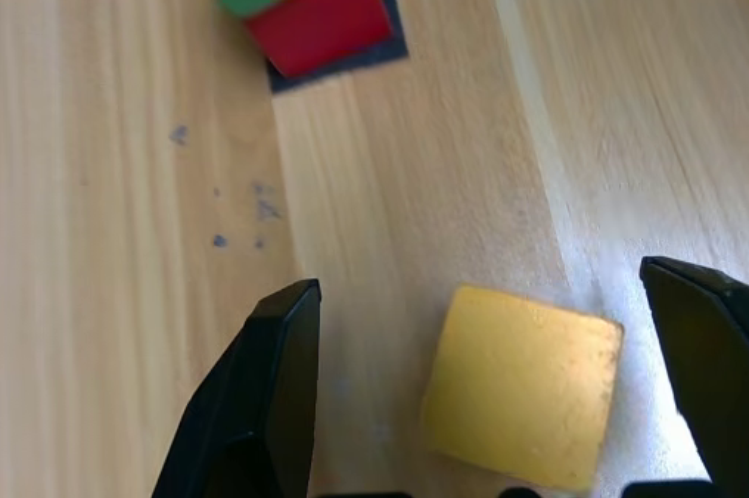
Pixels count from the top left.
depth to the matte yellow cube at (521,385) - 5.2 inches
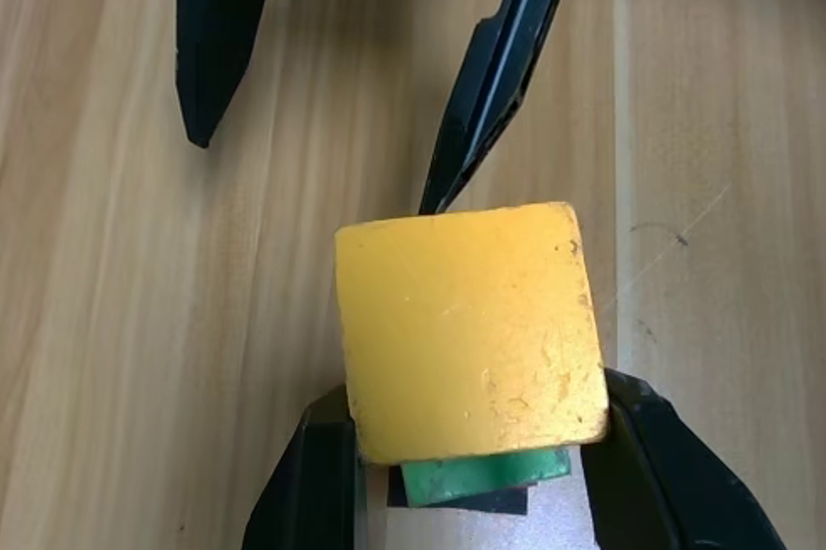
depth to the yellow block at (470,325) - 4.4 inches
